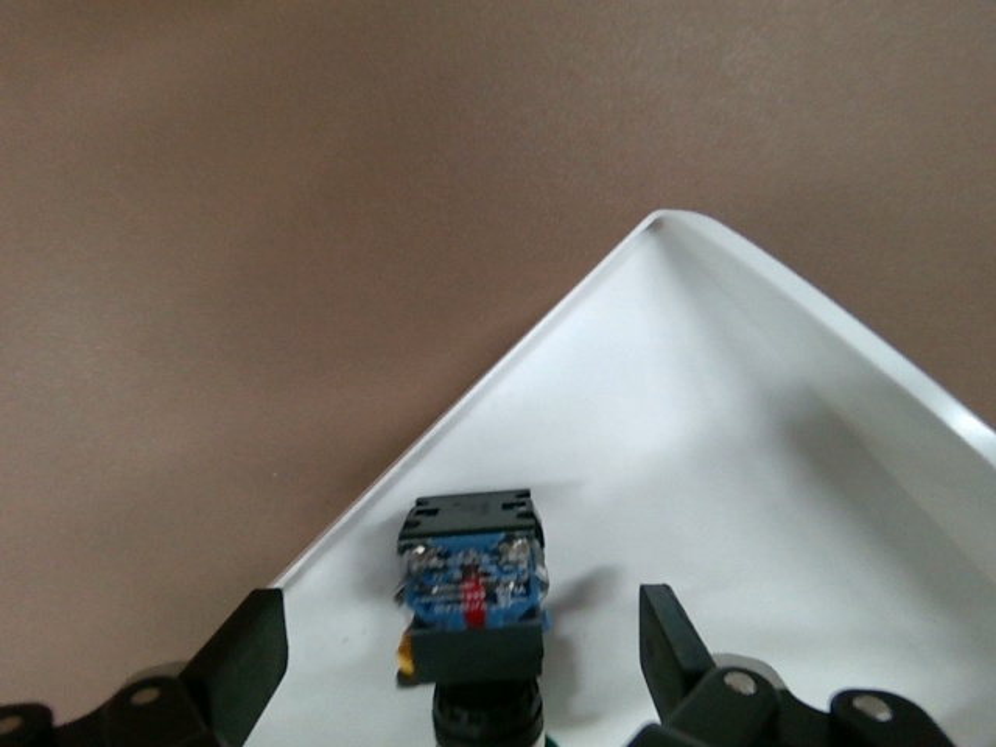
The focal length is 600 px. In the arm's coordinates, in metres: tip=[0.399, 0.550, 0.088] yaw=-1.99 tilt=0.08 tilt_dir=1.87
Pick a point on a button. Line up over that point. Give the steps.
Button: pixel (470, 579)
Spot straight below the gripper: (470, 558)
Offset right in the picture ≈ 0.000 m
Offset up in the picture ≈ -0.005 m
Picture right, in the arm's axes = (cos(yaw), sin(yaw)) = (cos(-1.99), sin(-1.99)) = (-0.407, -0.913)
Picture up, in the arm's axes = (-sin(yaw), cos(yaw)) = (0.913, -0.407)
Move = offset right × picture right + offset up × picture up = 0.000 × (-0.407, -0.913) + (-0.005) × (0.913, -0.407) = (-0.005, 0.002) m
New position = tip + move = (0.399, 0.550) + (-0.005, 0.002) = (0.394, 0.552) m
Length of the move = √((-0.005)² + 0.002²) = 0.005 m
Lined up before moving (within 0.02 m)? 0.005 < 0.02, so yes
